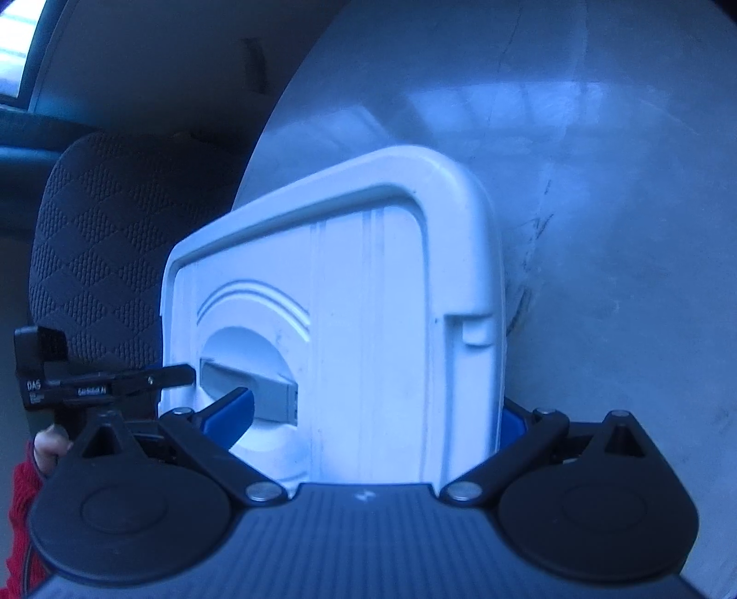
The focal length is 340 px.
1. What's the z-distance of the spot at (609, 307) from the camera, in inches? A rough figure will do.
approx. 7 in
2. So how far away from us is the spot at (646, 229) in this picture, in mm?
approx. 161 mm
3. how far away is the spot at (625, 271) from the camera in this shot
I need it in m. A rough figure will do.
approx. 0.17 m
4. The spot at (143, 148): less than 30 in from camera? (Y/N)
Y
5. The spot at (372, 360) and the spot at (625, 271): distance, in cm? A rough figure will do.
approx. 17 cm
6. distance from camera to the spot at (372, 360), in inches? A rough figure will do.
approx. 5 in
